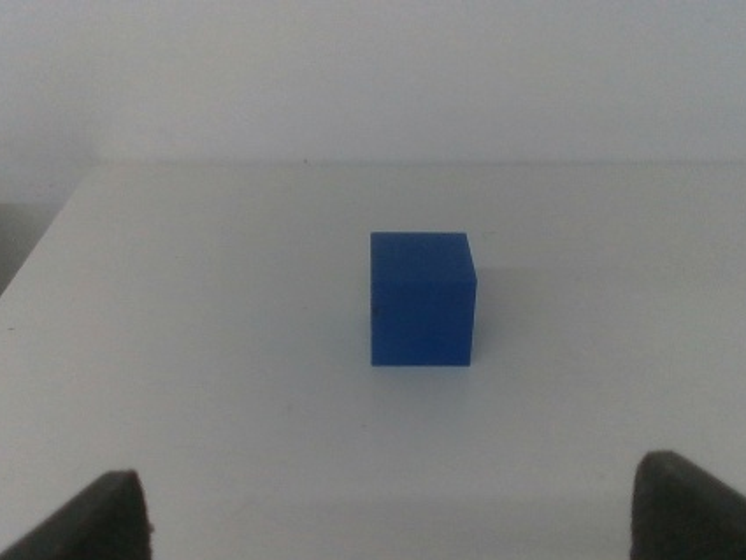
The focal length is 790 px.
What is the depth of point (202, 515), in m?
0.317
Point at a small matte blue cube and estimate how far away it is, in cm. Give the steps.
Position in the image: (425, 278)
Opposite edges: (423, 234), (423, 364)
Size in the image = 364 - 234 = 130 px
Real size ≈ 6.6 cm
Distance = focal length · real size / size in the image = 790 · 6.6 / 130 = 40.1 cm
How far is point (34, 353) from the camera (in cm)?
41.0
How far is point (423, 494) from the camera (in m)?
0.328
